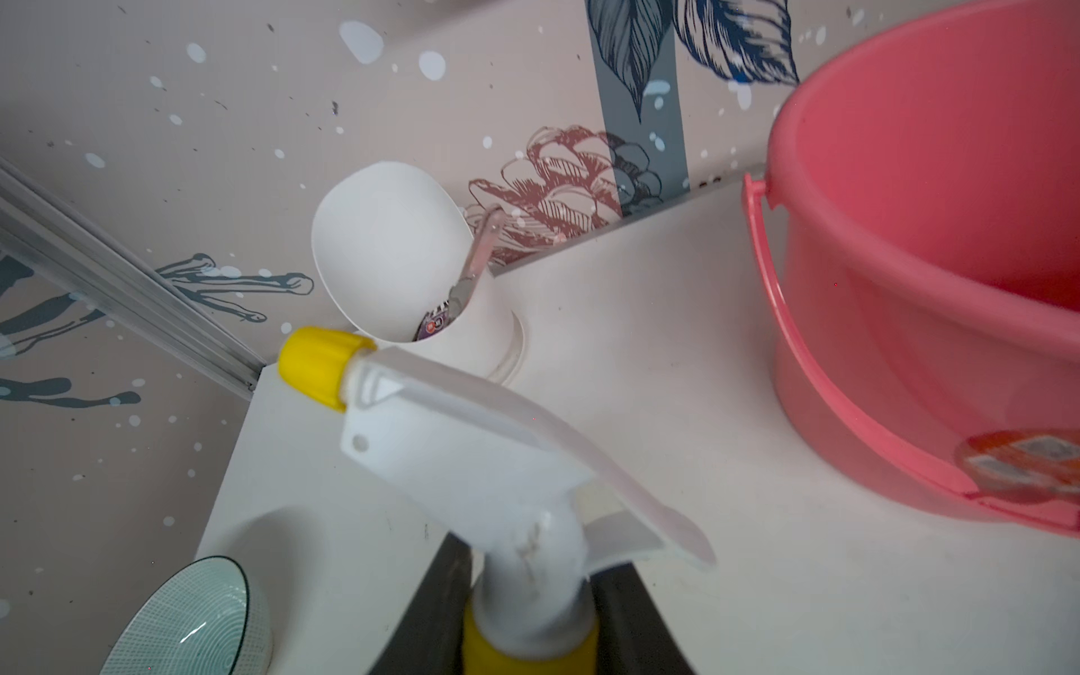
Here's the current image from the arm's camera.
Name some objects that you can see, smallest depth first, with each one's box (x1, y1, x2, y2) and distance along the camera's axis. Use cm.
light green bowl: [100, 556, 272, 675]; 28.7 cm
white container: [312, 162, 524, 382]; 32.0 cm

